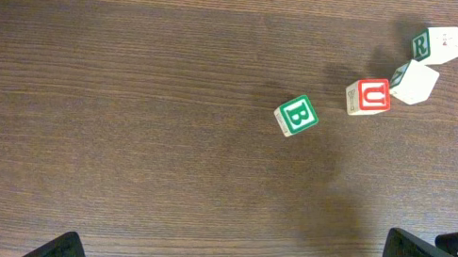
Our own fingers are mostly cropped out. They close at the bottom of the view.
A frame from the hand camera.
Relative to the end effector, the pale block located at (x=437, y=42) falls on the right.
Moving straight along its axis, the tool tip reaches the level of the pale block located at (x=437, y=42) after 0.240 m.
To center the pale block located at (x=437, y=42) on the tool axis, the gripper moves 0.199 m right and 0.026 m up.
